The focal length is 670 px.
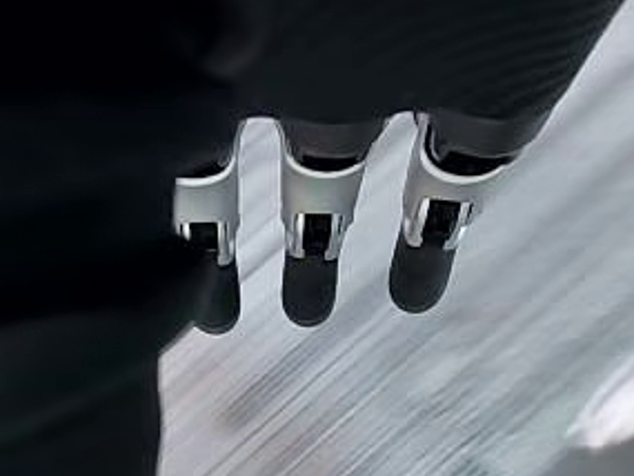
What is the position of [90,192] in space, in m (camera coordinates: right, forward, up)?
(-0.018, 0.053, 0.003)

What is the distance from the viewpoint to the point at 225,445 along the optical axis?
621 millimetres

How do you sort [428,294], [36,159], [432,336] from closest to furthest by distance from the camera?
[36,159]
[428,294]
[432,336]

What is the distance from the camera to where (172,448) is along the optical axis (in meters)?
0.634

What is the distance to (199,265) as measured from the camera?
0.067 metres

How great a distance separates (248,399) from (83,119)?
609 mm

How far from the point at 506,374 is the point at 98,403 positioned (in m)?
0.573

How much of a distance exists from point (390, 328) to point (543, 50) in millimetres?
550

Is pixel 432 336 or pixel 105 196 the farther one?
pixel 432 336

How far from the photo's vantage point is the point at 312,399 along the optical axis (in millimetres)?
619

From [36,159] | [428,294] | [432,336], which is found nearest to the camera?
[36,159]

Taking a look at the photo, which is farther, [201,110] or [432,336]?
[432,336]

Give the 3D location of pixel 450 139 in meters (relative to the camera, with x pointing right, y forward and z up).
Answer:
(0.025, 0.134, 0.018)

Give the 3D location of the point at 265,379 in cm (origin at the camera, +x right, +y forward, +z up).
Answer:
(-4.9, 64.0, -13.7)

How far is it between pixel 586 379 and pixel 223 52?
574 mm

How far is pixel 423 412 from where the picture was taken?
0.589 m

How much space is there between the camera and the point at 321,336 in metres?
0.645

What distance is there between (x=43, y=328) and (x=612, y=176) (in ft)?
2.160

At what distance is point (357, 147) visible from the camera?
14.0 centimetres

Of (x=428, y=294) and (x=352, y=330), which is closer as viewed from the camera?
(x=428, y=294)

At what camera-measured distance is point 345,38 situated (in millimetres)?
80

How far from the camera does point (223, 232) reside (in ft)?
0.534

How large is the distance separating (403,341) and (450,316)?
47mm
